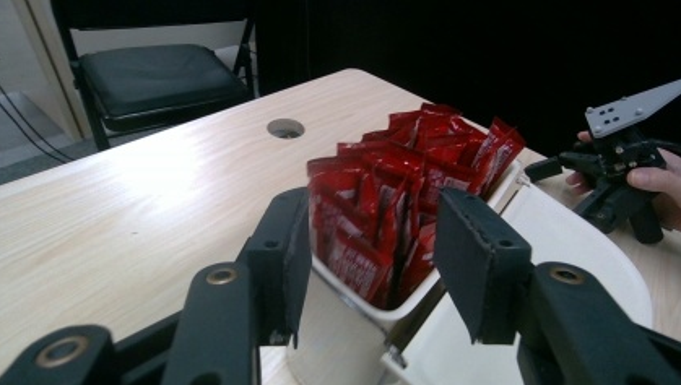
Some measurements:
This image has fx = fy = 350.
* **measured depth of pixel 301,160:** 42.4 centimetres
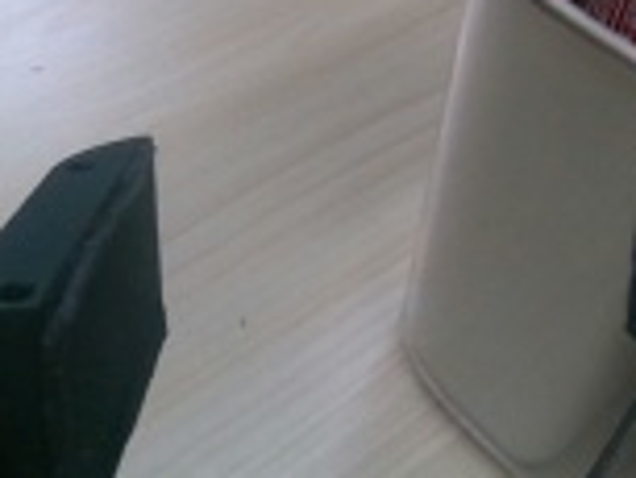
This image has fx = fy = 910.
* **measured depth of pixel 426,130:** 33.5 centimetres
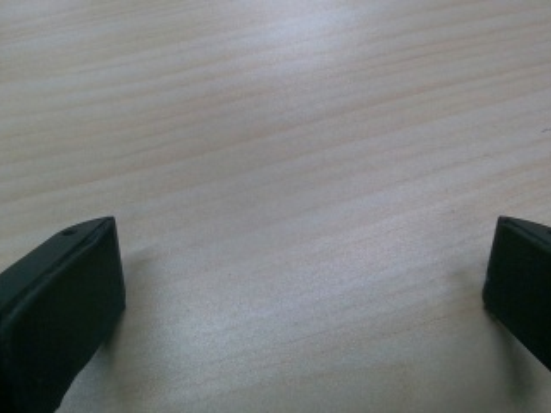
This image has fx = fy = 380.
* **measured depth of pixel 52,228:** 10.5 centimetres
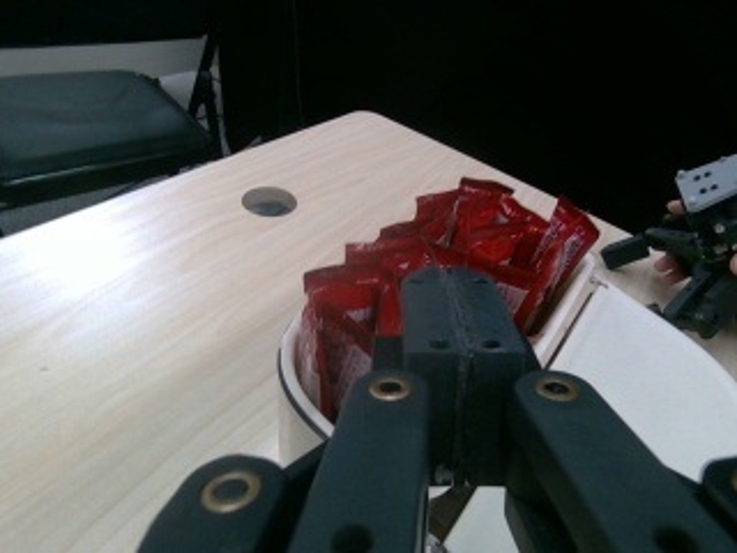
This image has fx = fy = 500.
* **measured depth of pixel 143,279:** 37.1 centimetres
